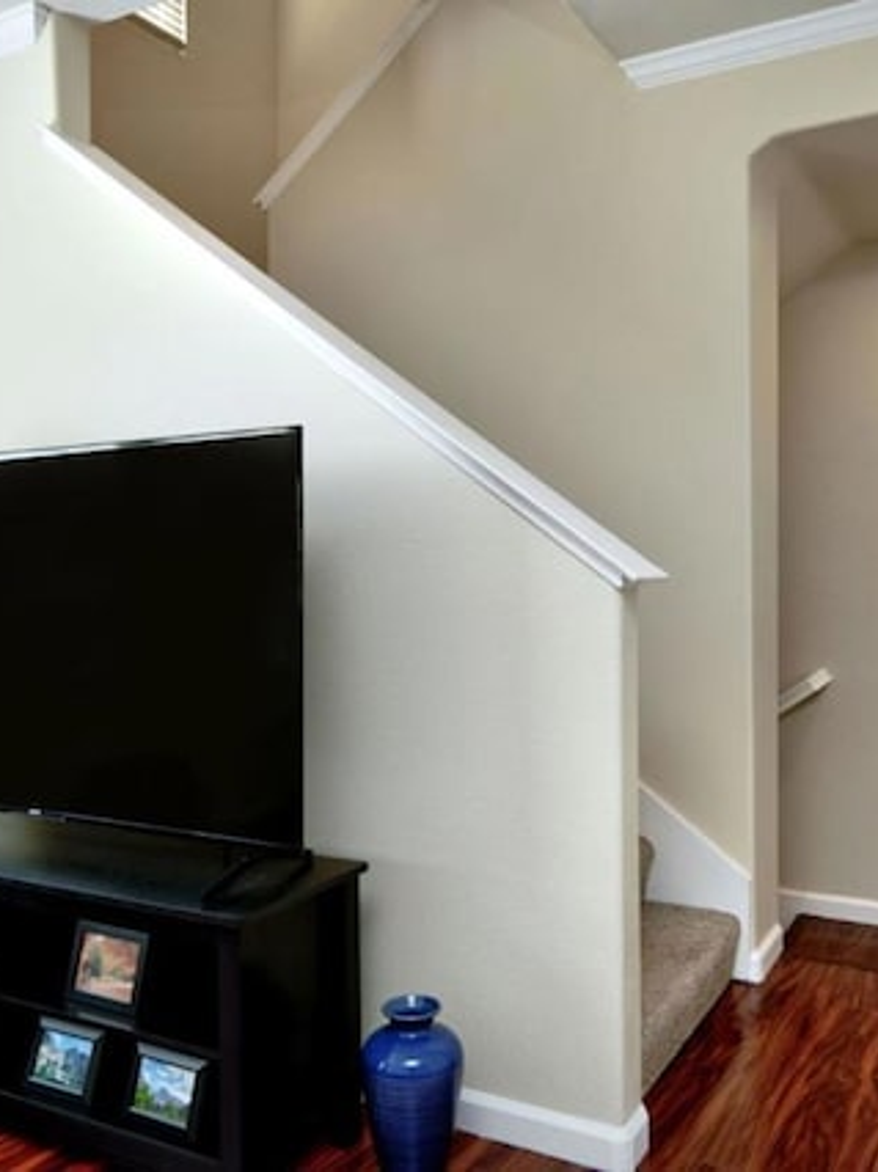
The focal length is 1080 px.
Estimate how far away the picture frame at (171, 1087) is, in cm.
208.4
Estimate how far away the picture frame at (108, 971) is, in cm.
217.0
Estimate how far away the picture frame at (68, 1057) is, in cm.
221.9
